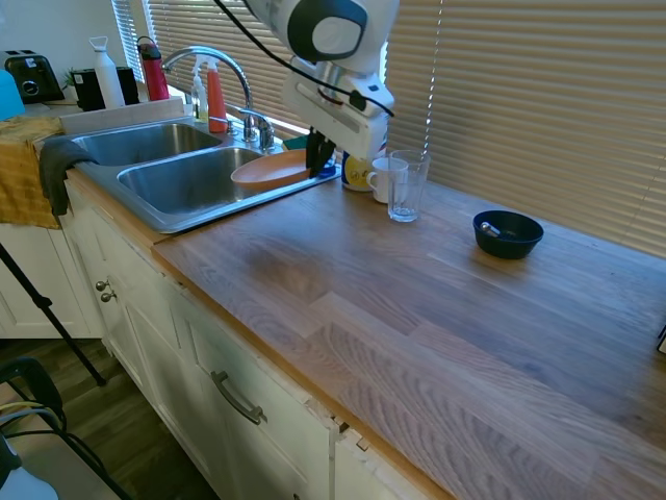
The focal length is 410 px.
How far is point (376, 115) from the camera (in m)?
0.615
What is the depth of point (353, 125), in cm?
64.6
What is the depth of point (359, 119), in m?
0.624
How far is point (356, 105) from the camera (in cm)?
60.7
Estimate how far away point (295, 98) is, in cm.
69.7
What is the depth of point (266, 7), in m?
0.528
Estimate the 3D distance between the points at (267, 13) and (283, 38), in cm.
4.1
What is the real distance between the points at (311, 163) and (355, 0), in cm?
28.6
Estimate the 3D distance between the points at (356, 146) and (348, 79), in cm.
10.2
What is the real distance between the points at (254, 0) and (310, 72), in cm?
14.1
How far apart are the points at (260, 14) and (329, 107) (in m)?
0.168
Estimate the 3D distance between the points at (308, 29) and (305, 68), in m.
0.174
